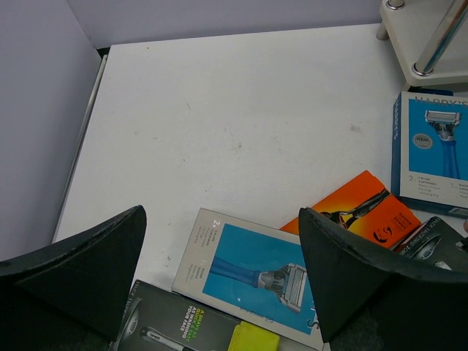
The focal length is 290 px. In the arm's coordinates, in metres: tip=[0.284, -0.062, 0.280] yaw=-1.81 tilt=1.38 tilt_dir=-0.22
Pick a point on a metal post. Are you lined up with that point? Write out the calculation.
Metal post: at (450, 23)
Going straight down, the gripper lands at: (246, 279)
Gap right in the picture ≈ 0.268 m
Gap up in the picture ≈ 0.294 m
Picture right, in the arm's axes = (cos(yaw), sin(yaw)) = (cos(-1.81), sin(-1.81)) = (-0.237, -0.972)
Picture up, in the arm's axes = (-sin(yaw), cos(yaw)) = (0.972, -0.237)
Move = gap right · picture right + gap up · picture up = 0.268 · (-0.237, -0.972) + 0.294 · (0.972, -0.237) = (0.222, -0.330) m
New position = tip + move = (0.284, -0.062) + (0.222, -0.330) = (0.506, -0.392) m
Distance to move = √(0.222² + (-0.330)²) = 0.398 m
Lined up (within 0.02 m)? 0.398 ≥ 0.02, so no
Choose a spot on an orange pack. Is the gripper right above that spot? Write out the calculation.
Orange pack: at (361, 206)
Going straight down, the gripper lands at: (246, 279)
Gap right in the picture ≈ 0.155 m
Gap up in the picture ≈ 0.098 m
Picture right, in the arm's axes = (cos(yaw), sin(yaw)) = (cos(-1.81), sin(-1.81)) = (-0.237, -0.972)
Picture up, in the arm's axes = (-sin(yaw), cos(yaw)) = (0.972, -0.237)
Move = gap right · picture right + gap up · picture up = 0.155 · (-0.237, -0.972) + 0.098 · (0.972, -0.237) = (0.059, -0.174) m
New position = tip + move = (0.284, -0.062) + (0.059, -0.174) = (0.343, -0.236) m
Distance to move = √(0.059² + (-0.174)²) = 0.184 m
Lined up (within 0.02 m)? 0.184 ≥ 0.02, so no
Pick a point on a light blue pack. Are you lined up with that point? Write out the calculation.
Light blue pack: at (429, 148)
Going straight down, the gripper lands at: (246, 279)
Gap right in the picture ≈ 0.263 m
Gap up in the picture ≈ 0.179 m
Picture right, in the arm's axes = (cos(yaw), sin(yaw)) = (cos(-1.81), sin(-1.81)) = (-0.237, -0.972)
Picture up, in the arm's axes = (-sin(yaw), cos(yaw)) = (0.972, -0.237)
Move = gap right · picture right + gap up · picture up = 0.263 · (-0.237, -0.972) + 0.179 · (0.972, -0.237) = (0.112, -0.298) m
New position = tip + move = (0.284, -0.062) + (0.112, -0.298) = (0.396, -0.360) m
Distance to move = √(0.112² + (-0.298)²) = 0.318 m
Lined up (within 0.02 m)? 0.318 ≥ 0.02, so no
